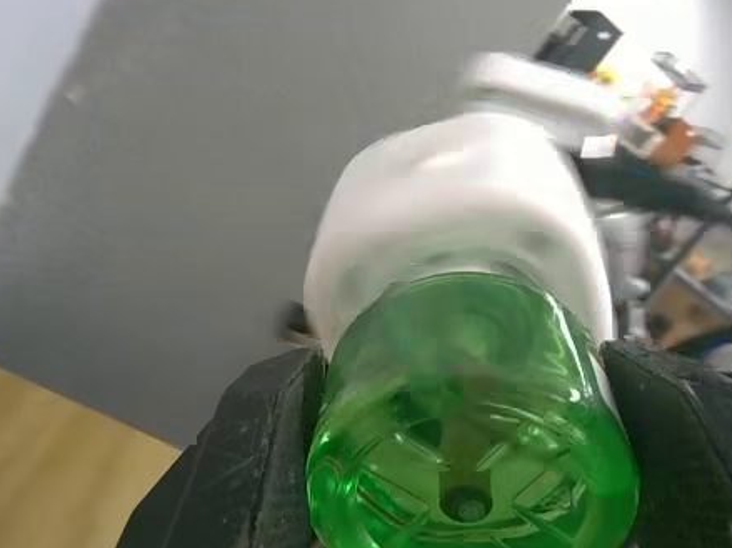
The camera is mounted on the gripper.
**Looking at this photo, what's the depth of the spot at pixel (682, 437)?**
Approximately 70mm.

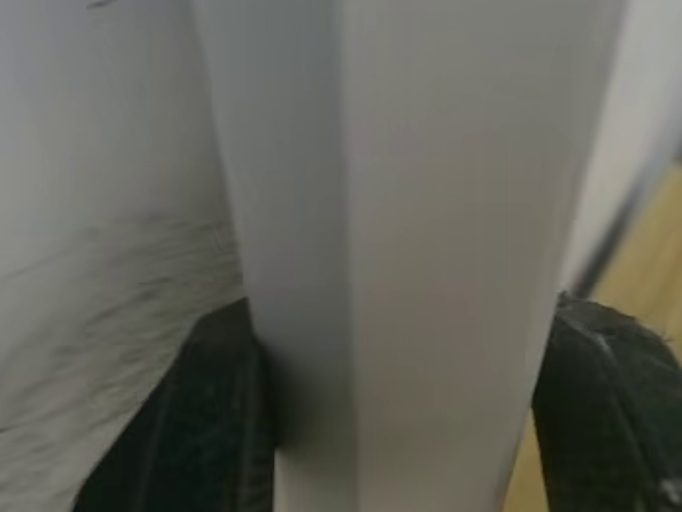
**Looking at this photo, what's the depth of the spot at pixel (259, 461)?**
Approximately 69mm.

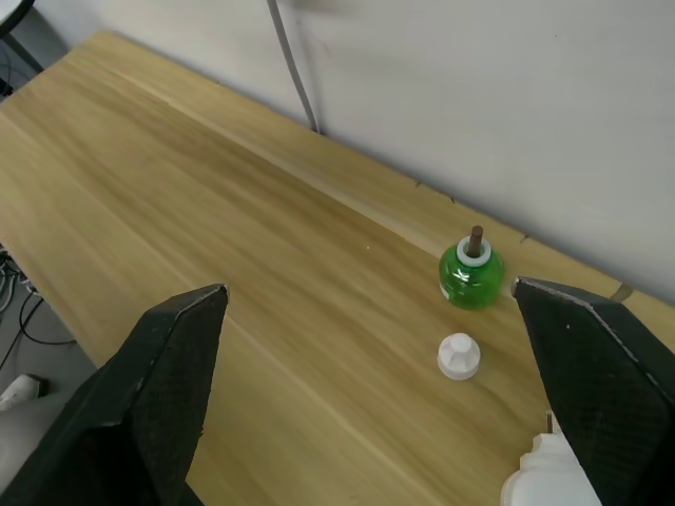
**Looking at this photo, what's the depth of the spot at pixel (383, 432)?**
Approximately 274mm.

